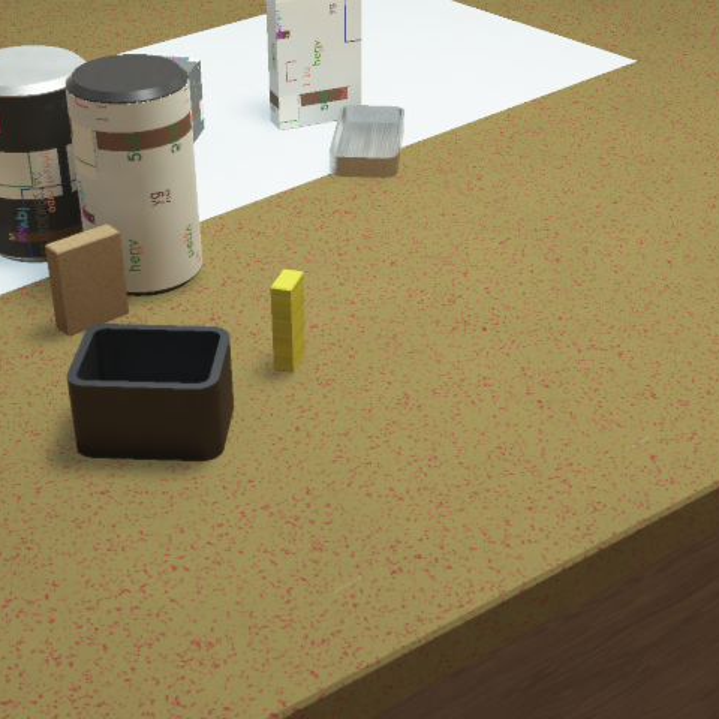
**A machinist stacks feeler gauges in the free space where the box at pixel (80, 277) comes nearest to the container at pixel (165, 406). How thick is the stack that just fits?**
0.063 metres

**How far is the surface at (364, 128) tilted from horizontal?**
2 degrees

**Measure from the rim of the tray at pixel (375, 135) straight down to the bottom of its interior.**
0.012 metres

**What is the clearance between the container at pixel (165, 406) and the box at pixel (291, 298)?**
0.034 metres

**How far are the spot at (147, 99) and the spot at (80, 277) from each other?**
0.101 metres

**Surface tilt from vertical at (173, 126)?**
0 degrees

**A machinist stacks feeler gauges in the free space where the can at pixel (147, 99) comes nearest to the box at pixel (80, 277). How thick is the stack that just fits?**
0.007 metres

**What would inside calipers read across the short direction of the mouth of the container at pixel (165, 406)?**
0.046 metres

